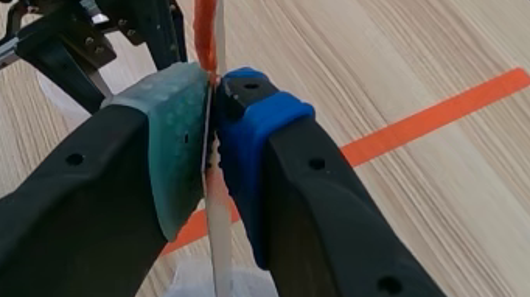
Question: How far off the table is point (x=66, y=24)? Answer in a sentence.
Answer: It's 7.9 inches up.

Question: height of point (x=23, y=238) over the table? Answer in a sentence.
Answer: Its height is 13.9 inches.

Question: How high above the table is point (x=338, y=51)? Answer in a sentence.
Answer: Its height is 0.0 inches.

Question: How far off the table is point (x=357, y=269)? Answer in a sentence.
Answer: Its height is 14.0 inches.

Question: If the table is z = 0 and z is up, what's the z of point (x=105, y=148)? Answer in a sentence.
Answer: It's 13.5 inches up.

